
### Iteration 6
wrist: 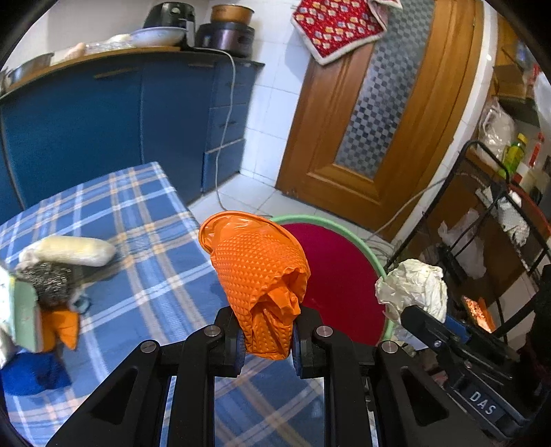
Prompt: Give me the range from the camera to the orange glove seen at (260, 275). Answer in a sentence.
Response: The picture puts the orange glove seen at (260, 275) at a depth of 8 centimeters.

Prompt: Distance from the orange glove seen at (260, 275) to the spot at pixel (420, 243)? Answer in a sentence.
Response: The straight-line distance between the spot at pixel (420, 243) and the orange glove seen at (260, 275) is 61 centimeters.

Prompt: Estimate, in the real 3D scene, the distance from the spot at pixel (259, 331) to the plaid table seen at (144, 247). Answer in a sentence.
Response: The actual distance between the spot at pixel (259, 331) and the plaid table seen at (144, 247) is close to 18 centimeters.


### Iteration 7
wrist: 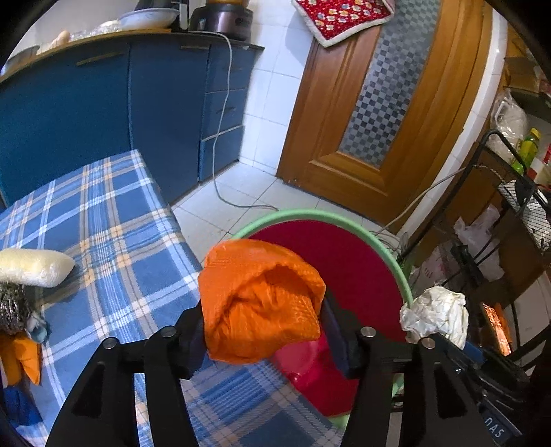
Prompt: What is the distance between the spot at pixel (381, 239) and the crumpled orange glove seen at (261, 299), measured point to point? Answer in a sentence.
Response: Measured in 3D, the distance from the spot at pixel (381, 239) to the crumpled orange glove seen at (261, 299) is 127 centimeters.

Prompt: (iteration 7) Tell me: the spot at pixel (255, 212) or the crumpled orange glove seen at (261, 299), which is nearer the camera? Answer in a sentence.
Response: Comparing how far the spot at pixel (255, 212) and the crumpled orange glove seen at (261, 299) are from the camera, the nearer is the crumpled orange glove seen at (261, 299).


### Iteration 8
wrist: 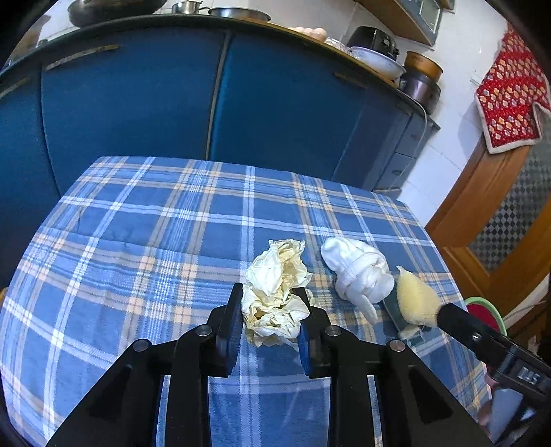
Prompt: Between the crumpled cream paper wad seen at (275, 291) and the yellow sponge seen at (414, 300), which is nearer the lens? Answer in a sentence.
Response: Between the crumpled cream paper wad seen at (275, 291) and the yellow sponge seen at (414, 300), the nearer to the camera turns out to be the crumpled cream paper wad.

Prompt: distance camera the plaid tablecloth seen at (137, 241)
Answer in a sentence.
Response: Seen from the camera, the plaid tablecloth seen at (137, 241) lies at a depth of 17 centimeters.

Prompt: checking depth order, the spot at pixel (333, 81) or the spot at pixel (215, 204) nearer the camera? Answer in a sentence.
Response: For the spot at pixel (333, 81) versus the spot at pixel (215, 204), closer to the camera is the spot at pixel (215, 204).

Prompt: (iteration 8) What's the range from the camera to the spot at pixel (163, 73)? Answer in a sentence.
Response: Seen from the camera, the spot at pixel (163, 73) lies at a depth of 27 centimeters.

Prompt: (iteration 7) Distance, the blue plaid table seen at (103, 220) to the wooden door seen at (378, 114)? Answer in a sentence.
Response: From the blue plaid table seen at (103, 220) to the wooden door seen at (378, 114) it is 112 centimeters.


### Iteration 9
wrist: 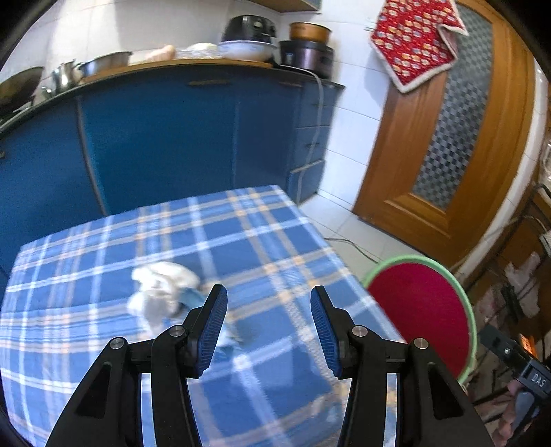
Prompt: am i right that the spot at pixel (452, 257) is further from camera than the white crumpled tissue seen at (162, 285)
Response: Yes

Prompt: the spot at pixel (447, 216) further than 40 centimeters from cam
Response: Yes

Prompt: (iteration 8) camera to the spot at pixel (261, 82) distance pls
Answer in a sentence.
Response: The camera sees the spot at pixel (261, 82) at a depth of 37 centimeters.

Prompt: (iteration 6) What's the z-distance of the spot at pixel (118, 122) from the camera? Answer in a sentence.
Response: From the look of it, the spot at pixel (118, 122) is 46 centimeters from the camera.

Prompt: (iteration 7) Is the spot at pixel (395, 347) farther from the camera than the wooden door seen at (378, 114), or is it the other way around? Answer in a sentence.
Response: Measured from the camera, the farther of the spot at pixel (395, 347) and the wooden door seen at (378, 114) is the wooden door seen at (378, 114).

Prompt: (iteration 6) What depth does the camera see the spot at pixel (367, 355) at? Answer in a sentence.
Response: Along the camera's viewing axis, the spot at pixel (367, 355) is 7 centimeters out.

